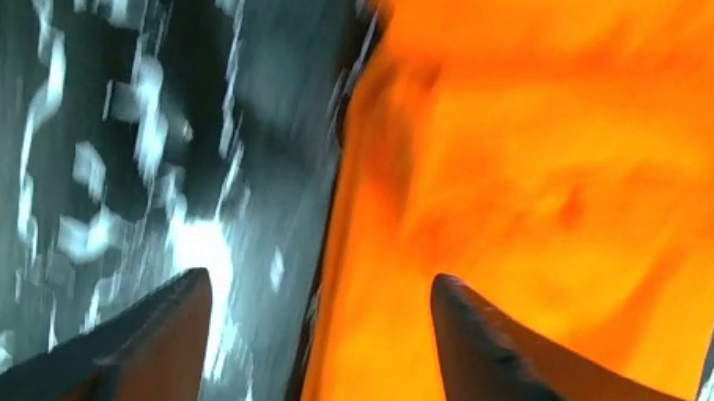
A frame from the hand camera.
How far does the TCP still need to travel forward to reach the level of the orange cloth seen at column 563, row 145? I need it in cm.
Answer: About 6.2 centimeters
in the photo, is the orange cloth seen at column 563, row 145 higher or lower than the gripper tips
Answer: Higher
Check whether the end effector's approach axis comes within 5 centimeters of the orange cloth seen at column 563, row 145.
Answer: No
